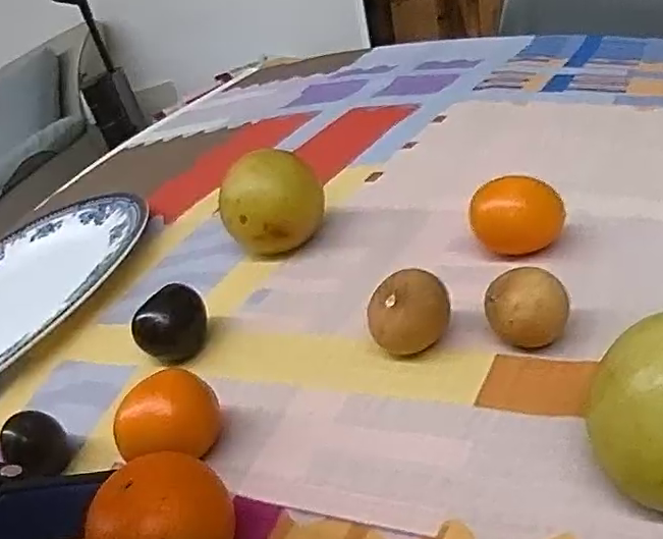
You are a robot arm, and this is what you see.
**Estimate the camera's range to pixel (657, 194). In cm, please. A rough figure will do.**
26 cm

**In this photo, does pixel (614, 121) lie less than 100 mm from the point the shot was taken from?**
no

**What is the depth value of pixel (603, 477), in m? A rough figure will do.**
0.14 m

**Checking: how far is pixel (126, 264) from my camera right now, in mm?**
344 mm

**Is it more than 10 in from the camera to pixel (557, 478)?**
no

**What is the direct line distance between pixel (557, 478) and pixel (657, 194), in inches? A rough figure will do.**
7 in

